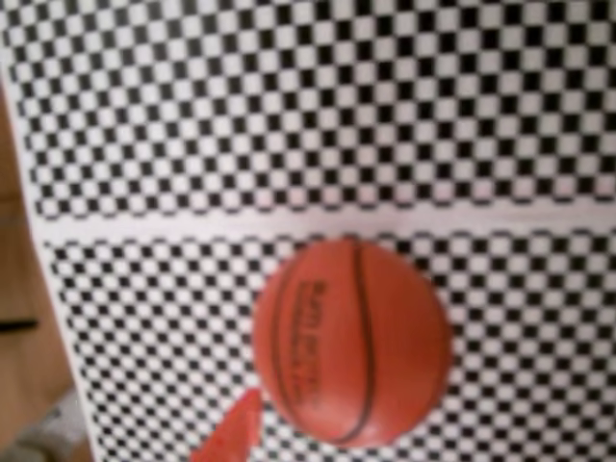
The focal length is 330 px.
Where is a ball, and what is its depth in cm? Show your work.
Pixel: (352, 342)
Opposite edges: (278, 271), (424, 417)
Apparent size = sqrt((424 - 278)^2 + (417 - 271)^2) = 206 px
Physical size: about 5.1 cm
Distance = focal length * physical size / apparent size = 330 * 5.1 / 206 = 8.2 cm
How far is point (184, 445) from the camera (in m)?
0.162
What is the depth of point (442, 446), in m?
0.146
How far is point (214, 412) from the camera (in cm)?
15.5
